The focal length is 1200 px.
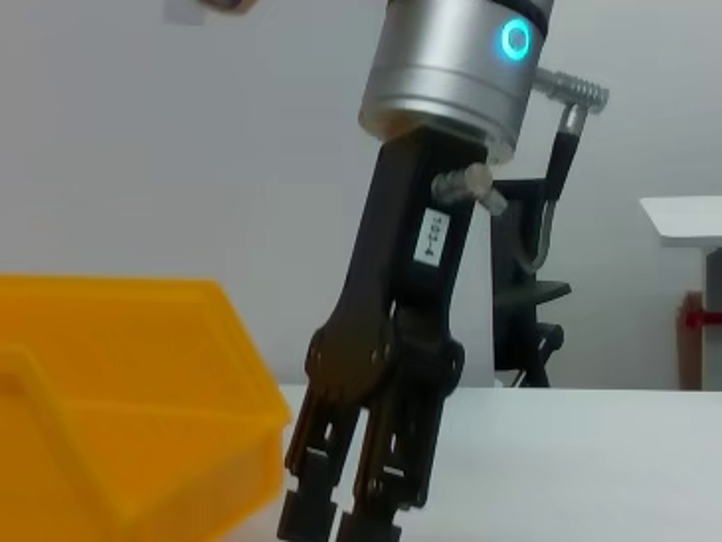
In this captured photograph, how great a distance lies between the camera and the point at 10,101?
842 millimetres

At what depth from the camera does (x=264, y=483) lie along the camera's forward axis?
517 mm

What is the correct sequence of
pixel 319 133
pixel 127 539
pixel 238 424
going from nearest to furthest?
pixel 127 539 → pixel 238 424 → pixel 319 133

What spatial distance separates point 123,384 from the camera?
1.837 ft

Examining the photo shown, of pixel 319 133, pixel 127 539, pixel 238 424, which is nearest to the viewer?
pixel 127 539

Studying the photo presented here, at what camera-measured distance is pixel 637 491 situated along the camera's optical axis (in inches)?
23.79

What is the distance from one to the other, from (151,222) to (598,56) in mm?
1939

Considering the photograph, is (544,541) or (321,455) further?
(544,541)

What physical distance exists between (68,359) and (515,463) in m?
0.24

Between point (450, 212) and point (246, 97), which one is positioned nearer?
point (450, 212)

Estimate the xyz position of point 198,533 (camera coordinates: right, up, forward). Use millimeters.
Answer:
(-62, -101, 461)

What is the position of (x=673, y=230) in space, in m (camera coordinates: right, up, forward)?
(0.524, 0.068, 2.094)

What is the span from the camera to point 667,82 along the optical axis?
261.9 cm

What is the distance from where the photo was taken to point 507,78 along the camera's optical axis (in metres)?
0.45

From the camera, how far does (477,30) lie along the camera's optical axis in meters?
0.45

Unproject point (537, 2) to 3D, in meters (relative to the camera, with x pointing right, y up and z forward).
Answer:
(0.065, 0.100, 0.458)

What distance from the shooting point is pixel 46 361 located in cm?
57.4

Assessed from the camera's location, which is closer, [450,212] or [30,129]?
[450,212]

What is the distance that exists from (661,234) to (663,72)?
67.5 centimetres

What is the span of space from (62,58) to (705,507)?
51.5 cm

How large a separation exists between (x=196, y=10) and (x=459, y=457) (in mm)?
357

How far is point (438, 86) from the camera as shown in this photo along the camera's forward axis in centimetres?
44.7

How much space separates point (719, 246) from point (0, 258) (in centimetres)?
143.5
